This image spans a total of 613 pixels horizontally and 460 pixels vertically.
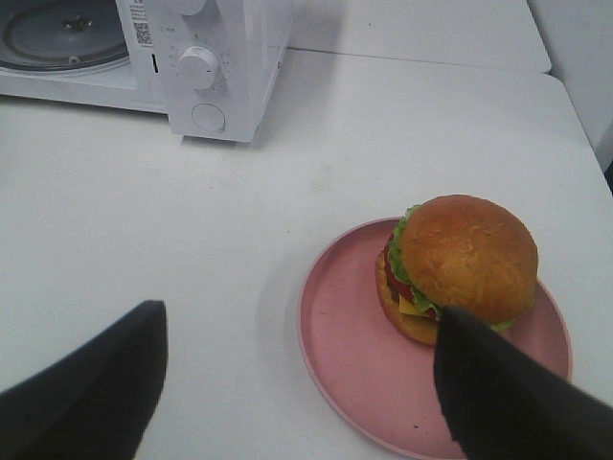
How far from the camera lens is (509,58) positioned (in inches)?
27.56

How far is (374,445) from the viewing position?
0.331 metres

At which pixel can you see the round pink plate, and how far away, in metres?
(345, 355), 0.369 metres

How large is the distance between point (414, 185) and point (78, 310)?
1.125ft

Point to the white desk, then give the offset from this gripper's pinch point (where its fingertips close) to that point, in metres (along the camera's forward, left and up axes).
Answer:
(192, 240), offset (0.332, 0.109, 0.005)

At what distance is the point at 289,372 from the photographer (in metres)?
0.366

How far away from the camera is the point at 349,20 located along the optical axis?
2.521ft

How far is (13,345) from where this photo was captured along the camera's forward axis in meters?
0.376

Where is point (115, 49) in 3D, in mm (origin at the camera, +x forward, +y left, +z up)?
(568, 225, 192)

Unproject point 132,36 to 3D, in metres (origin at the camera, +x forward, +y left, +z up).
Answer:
(0.461, 0.166, 0.167)

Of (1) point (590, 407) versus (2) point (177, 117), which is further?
(2) point (177, 117)

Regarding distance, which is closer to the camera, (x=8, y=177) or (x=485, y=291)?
(x=485, y=291)

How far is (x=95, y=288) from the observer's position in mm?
412

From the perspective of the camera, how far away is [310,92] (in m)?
0.628

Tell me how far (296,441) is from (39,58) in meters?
0.503

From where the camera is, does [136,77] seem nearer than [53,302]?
No

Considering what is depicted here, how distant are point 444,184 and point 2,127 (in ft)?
1.659

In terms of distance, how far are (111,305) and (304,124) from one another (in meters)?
0.303

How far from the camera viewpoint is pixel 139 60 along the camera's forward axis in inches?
18.79
